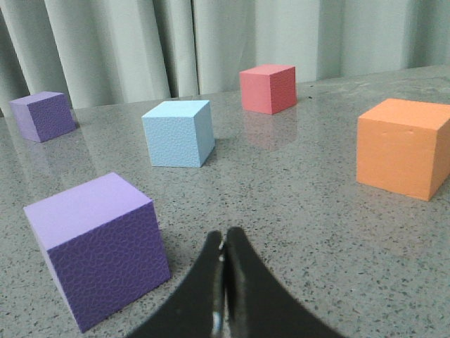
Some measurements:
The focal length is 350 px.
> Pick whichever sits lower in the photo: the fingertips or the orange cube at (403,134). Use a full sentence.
In the photo, the fingertips appear lower than the orange cube at (403,134).
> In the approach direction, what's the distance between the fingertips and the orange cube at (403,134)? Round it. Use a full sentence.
Ignoring sideways offset, the orange cube at (403,134) is ahead of the fingertips along the approach axis by 6 in.
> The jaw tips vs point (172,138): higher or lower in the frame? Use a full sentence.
The jaw tips are lower in the frame.
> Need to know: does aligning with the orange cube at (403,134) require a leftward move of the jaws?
No.
